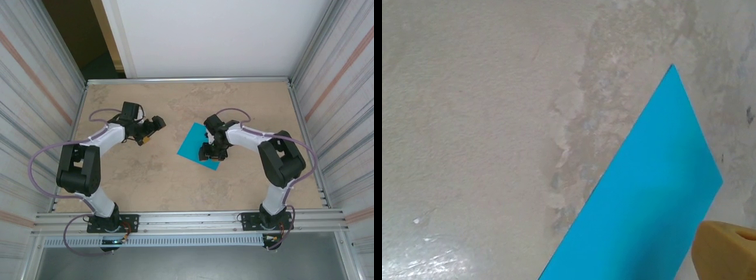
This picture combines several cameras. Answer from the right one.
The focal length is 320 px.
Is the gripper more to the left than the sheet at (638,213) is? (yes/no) Yes.
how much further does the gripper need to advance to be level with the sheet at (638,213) 0.136 m.
